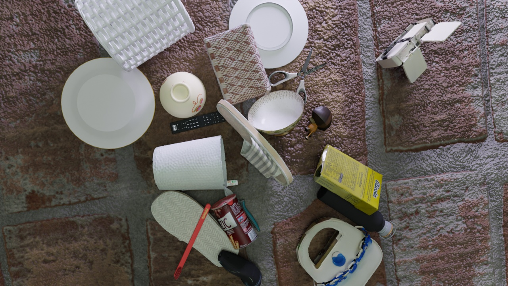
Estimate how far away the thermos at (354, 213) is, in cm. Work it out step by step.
Edge pixels: (317, 194), (394, 231)
True span across the view ≈ 22.9 cm
Apparent span = √((394 − 317)² + (231 − 194)²) = 85 px
Focal length ≈ 360 px
Depth = focal length × true span ÷ apparent span = 360 × 22.9 ÷ 85 = 97.0 cm
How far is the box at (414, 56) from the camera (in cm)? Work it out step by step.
Edge pixels: (460, 22), (407, 78)
True span across the view ≈ 19.1 cm
Apparent span = √((460 − 407)² + (78 − 22)²) = 77 px
Depth = focal length × true span ÷ apparent span = 360 × 19.1 ÷ 77 = 89.3 cm
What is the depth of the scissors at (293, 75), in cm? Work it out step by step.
Edge pixels: (326, 63), (304, 104)
True span across the view ≈ 12.1 cm
Apparent span = √((326 − 304)² + (104 − 63)²) = 47 px
Depth = focal length × true span ÷ apparent span = 360 × 12.1 ÷ 47 = 92.7 cm
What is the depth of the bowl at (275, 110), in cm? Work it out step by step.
Edge pixels: (248, 112), (303, 112)
True span across the view ≈ 13.8 cm
Apparent span = 303 − 248 = 55 px
Depth = focal length × true span ÷ apparent span = 360 × 13.8 ÷ 55 = 90.3 cm
